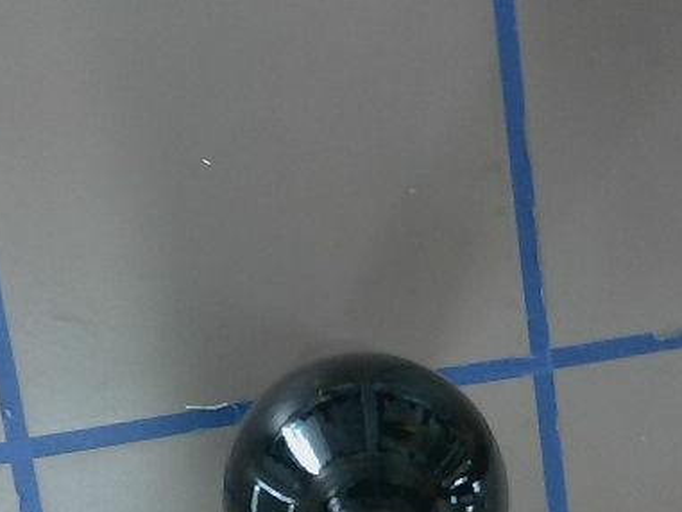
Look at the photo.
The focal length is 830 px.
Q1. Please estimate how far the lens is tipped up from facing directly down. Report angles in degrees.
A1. 6°

